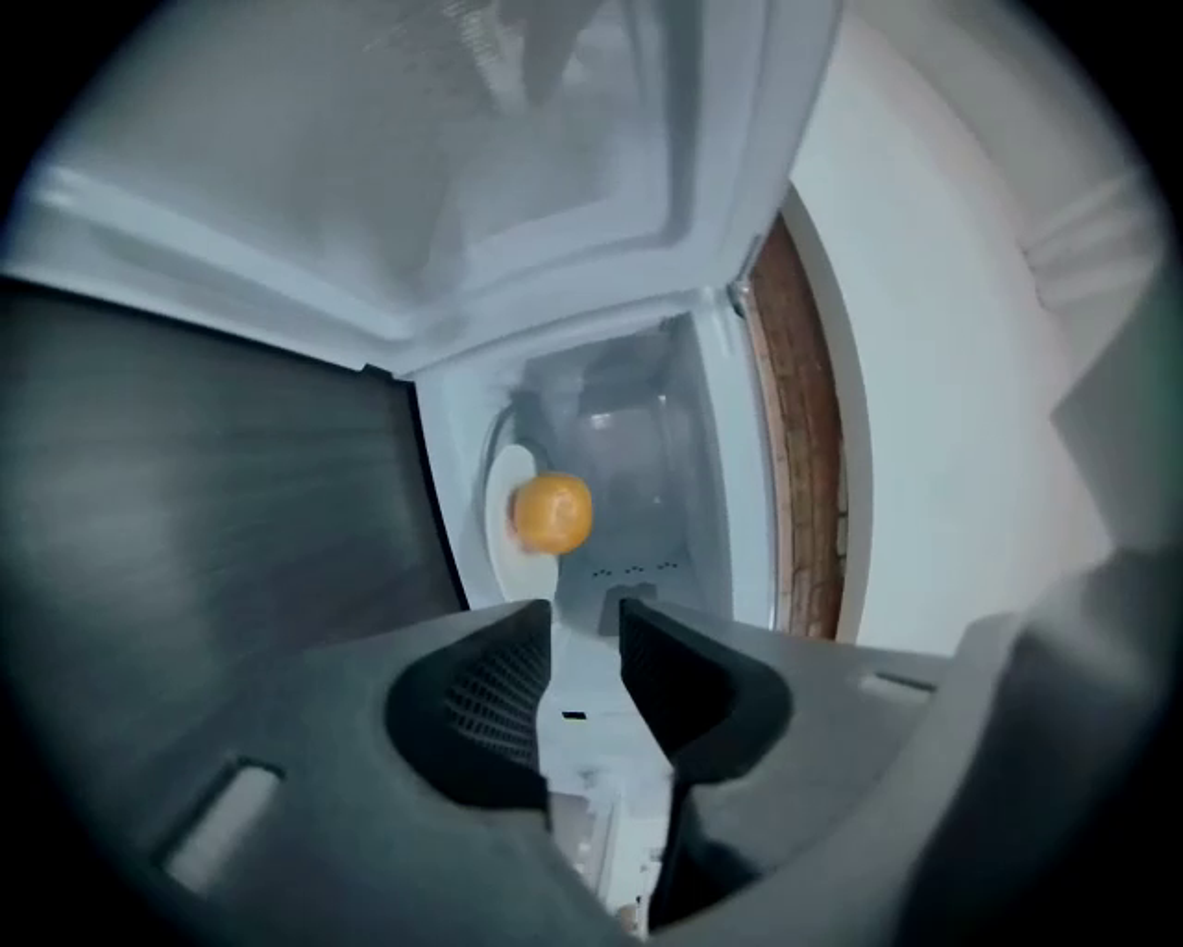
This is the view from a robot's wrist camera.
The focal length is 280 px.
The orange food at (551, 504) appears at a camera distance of 21.3 centimetres.
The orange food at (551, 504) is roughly 6.4 centimetres across.
